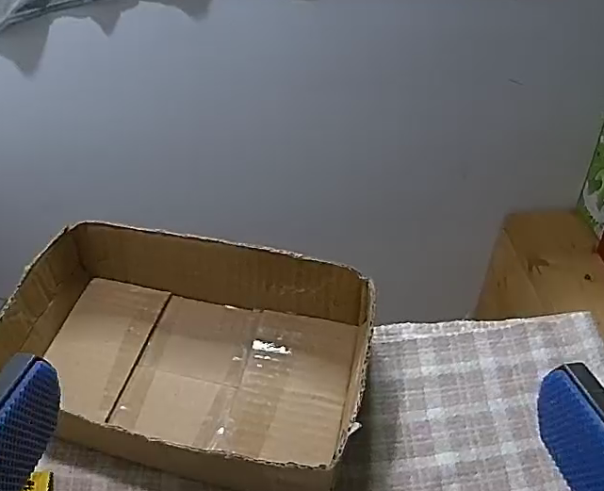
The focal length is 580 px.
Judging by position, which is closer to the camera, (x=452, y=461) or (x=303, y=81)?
(x=452, y=461)

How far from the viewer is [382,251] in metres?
0.982

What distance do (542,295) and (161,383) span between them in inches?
24.09

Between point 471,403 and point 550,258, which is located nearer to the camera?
point 471,403

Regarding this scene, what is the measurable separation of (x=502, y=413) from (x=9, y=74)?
735mm

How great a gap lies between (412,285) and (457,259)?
9.5 cm

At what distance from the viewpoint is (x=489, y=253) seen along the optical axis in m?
1.010

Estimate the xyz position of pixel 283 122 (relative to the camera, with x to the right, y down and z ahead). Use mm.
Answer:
(-26, -172, 805)

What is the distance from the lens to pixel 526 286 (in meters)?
0.866

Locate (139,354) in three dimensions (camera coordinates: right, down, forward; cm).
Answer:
(-12.5, 8.6, 43.5)

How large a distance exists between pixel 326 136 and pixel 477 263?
1.300ft

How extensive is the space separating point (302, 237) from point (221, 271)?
49.2cm

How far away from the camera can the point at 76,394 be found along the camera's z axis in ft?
1.322

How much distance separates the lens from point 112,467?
0.369 m

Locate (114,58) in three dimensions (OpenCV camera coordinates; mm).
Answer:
(-251, -246, 719)

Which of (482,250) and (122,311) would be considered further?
(482,250)

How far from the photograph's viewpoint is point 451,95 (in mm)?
795

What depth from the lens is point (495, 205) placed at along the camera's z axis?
36.98 inches

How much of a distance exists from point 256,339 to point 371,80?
0.458 meters

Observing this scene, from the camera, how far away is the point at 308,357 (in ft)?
1.429

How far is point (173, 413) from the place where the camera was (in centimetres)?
39.8

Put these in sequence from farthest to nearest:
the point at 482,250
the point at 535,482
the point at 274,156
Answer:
1. the point at 482,250
2. the point at 274,156
3. the point at 535,482

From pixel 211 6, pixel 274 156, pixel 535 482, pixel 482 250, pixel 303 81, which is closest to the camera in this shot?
pixel 535 482
